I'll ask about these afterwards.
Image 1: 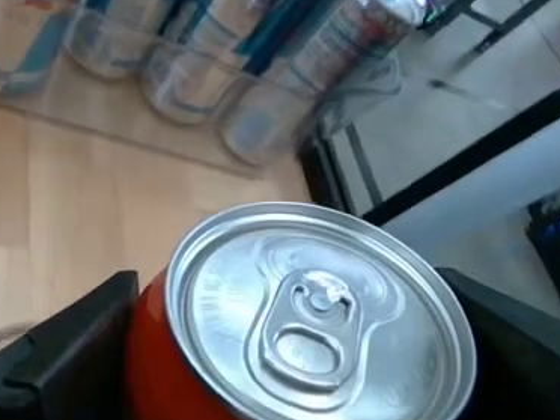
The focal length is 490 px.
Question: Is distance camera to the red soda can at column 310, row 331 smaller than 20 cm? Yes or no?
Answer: Yes.

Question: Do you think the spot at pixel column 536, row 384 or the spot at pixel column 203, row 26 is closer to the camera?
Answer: spot at pixel column 536, row 384

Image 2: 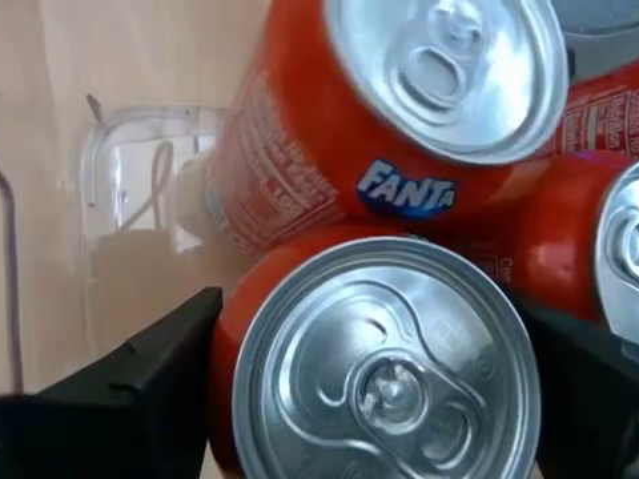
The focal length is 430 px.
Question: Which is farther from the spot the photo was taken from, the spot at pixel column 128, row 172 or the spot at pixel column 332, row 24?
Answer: spot at pixel column 128, row 172

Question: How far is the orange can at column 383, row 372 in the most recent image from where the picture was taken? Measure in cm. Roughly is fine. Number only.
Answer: 7

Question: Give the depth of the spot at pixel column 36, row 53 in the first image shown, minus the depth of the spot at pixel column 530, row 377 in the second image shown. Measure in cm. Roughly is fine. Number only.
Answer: 15

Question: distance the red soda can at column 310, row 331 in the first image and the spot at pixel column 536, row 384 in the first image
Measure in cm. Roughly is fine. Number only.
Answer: 4

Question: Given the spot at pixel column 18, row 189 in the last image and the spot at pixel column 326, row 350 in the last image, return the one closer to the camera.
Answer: spot at pixel column 326, row 350 in the last image

